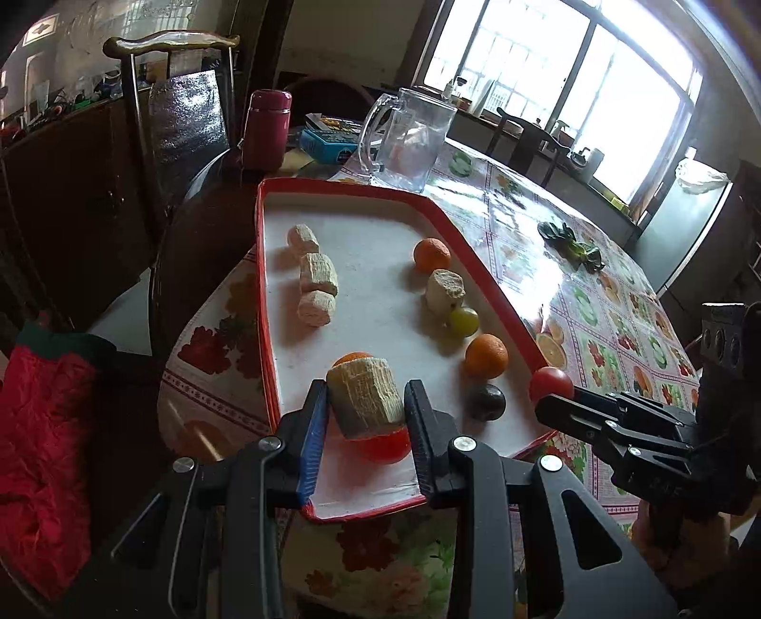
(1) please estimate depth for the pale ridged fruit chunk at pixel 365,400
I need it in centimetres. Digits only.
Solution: 10.6
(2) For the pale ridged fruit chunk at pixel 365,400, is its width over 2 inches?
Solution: no
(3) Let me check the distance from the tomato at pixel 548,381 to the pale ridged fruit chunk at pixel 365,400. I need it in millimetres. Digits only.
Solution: 120
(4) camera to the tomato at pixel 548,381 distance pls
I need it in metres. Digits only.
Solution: 0.150
